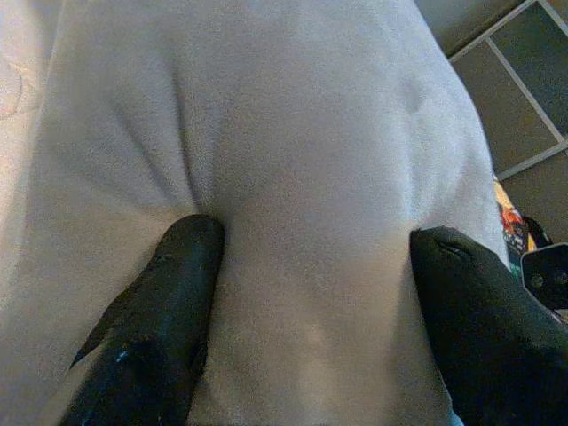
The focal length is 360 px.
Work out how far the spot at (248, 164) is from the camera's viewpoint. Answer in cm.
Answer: Close to 9.8 centimeters.
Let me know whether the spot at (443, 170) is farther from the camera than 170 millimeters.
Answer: Nope.
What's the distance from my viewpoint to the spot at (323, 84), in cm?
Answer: I'd say 10.1 centimeters.
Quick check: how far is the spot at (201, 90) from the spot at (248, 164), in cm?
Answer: About 2.5 centimeters.
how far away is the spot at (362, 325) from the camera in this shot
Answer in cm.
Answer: Its depth is about 8.0 centimeters.
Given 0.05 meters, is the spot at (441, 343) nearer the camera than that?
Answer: Nope.
